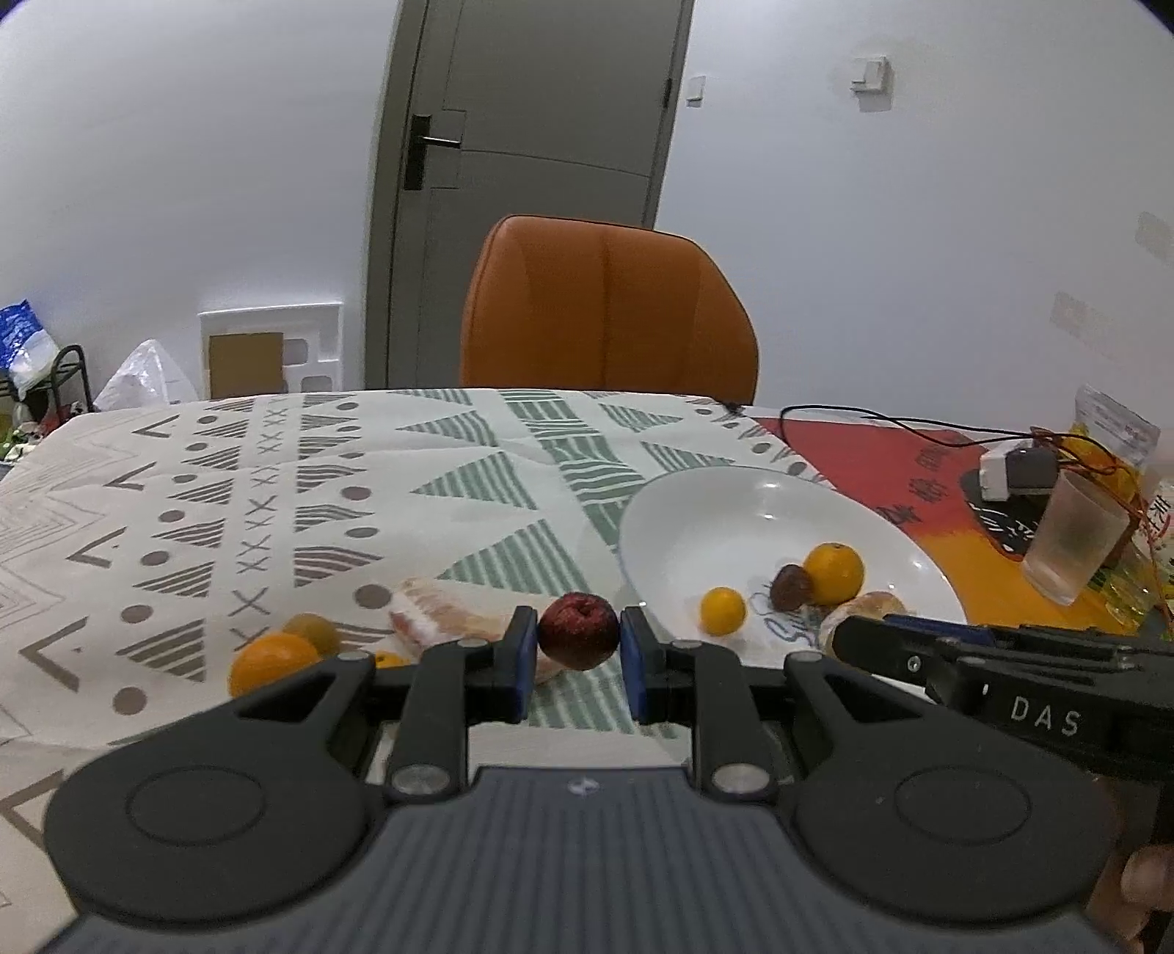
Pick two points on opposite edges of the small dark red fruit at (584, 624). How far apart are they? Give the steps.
Actual size ~ 2.1 cm
Opposite edges: (551, 658), (607, 602)
Size in the image = sqrt((607 - 551)**2 + (658 - 602)**2) = 79 px
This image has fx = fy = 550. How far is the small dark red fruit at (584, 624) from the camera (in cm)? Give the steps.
Distance = focal length * actual size / size in the image = 550 * 2.1 / 79 = 14.6 cm
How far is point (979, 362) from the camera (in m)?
0.70
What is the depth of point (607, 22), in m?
1.21
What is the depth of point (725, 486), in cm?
34.0
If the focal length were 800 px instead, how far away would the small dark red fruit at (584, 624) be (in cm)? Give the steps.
Distance = focal length * actual size / size in the image = 800 * 2.1 / 79 = 21.3 cm
